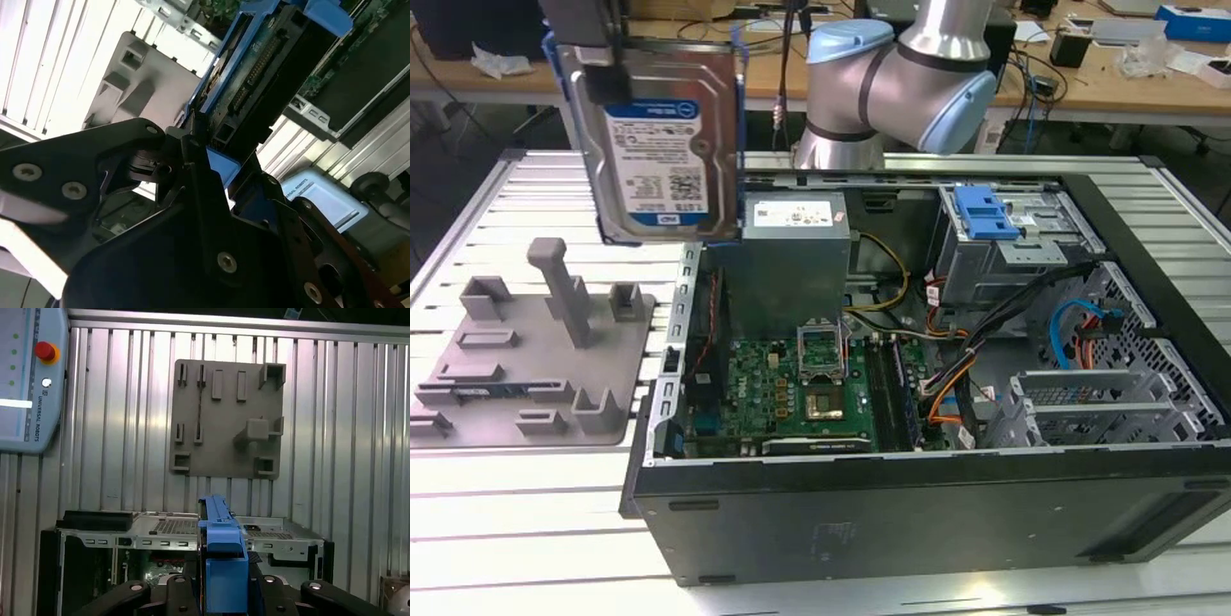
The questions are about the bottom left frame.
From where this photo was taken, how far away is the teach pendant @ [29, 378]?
~44.6 cm
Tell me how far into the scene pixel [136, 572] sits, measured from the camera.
~43.7 cm
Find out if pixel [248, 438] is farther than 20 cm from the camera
yes
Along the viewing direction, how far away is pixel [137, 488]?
~48.3 cm
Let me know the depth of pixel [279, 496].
~48.7 cm
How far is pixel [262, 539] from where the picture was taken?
~31.5 cm
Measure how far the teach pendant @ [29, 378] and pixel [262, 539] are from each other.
~47.2 cm
